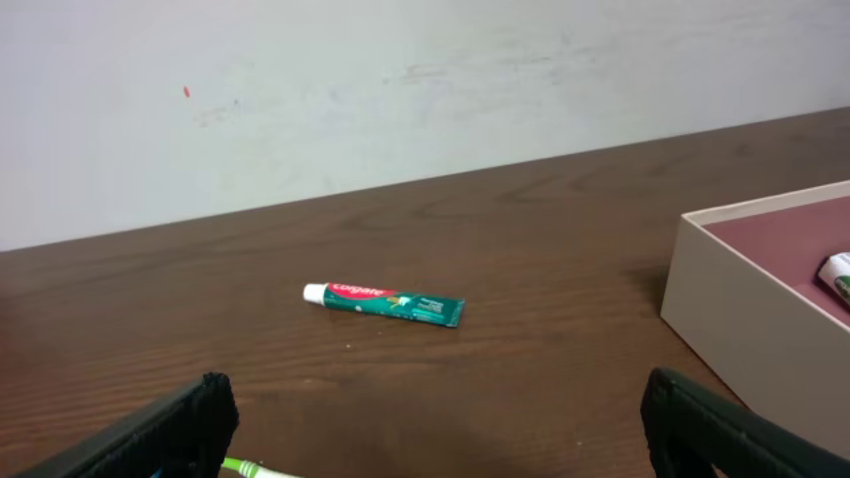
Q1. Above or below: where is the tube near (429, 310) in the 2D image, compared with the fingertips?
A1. above

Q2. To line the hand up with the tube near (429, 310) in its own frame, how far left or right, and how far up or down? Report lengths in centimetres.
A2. right: 0.1, then down: 14.1

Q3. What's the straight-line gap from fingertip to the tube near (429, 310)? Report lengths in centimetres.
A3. 26.9

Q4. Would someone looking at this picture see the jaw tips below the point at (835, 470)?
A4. no

